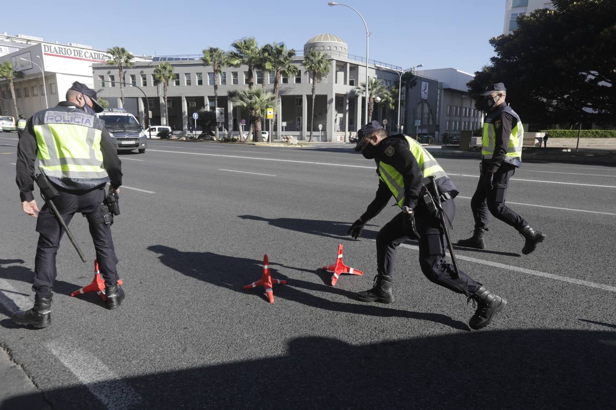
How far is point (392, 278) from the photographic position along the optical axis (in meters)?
4.11

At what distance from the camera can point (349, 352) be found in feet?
9.25

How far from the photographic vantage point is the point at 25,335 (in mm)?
3094

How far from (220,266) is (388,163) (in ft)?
7.49

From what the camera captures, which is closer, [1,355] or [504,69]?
[1,355]

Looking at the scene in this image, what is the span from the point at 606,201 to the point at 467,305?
627cm

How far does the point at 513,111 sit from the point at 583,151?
22.9 metres

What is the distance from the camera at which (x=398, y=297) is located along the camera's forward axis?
3717 mm

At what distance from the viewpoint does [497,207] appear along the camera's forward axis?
16.1 feet

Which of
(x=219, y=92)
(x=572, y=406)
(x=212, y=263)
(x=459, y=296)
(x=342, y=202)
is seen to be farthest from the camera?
(x=219, y=92)

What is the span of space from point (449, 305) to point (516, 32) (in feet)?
79.0

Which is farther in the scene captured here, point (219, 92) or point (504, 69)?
point (219, 92)

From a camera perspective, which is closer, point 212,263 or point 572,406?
point 572,406

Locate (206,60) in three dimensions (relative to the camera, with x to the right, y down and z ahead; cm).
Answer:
(-1212, -1723, 4947)

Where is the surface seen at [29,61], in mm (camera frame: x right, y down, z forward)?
(-46000, -23736, 68562)

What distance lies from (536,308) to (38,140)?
163 inches

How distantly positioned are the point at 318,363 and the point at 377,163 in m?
1.65

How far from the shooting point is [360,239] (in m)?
5.61

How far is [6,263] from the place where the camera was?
15.2 ft

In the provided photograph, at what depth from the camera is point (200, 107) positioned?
220 ft

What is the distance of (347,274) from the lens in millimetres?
4277

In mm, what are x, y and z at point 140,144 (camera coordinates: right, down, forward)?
(-7835, -2854, 19422)

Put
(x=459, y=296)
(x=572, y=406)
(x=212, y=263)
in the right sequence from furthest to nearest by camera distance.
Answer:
(x=212, y=263)
(x=459, y=296)
(x=572, y=406)
